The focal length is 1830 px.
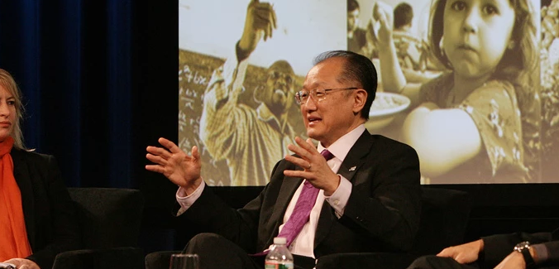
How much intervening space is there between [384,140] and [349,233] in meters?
0.45

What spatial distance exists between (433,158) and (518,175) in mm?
485

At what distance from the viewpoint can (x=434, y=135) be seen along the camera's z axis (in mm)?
8637

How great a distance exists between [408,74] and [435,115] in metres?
0.24

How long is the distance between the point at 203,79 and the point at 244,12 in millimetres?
434

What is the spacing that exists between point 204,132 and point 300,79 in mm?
706

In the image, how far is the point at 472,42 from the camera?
8.41 metres

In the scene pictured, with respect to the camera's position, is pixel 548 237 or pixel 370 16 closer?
pixel 548 237

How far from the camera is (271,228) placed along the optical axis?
6.00 metres

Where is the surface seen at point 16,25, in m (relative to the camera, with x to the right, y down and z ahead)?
(-1.49, -0.62, 10.41)

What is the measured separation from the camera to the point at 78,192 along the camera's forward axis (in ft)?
22.9

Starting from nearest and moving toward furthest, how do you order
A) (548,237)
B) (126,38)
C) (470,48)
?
1. (548,237)
2. (470,48)
3. (126,38)

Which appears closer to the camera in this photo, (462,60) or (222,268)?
(222,268)

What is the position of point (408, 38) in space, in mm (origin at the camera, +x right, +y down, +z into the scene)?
(611, -456, 8674)

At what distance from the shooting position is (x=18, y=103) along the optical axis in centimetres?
706

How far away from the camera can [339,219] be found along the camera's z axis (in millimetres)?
5309

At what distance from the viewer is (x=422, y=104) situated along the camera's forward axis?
865 centimetres

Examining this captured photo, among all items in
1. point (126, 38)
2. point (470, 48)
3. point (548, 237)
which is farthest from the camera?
point (126, 38)

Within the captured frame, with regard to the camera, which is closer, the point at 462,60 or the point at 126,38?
the point at 462,60

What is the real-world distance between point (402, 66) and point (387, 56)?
0.10 m

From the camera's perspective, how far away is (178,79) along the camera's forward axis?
32.7 ft

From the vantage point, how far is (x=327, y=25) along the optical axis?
9.09 m

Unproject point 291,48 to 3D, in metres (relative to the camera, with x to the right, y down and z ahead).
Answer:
(0.06, -0.44, 9.25)
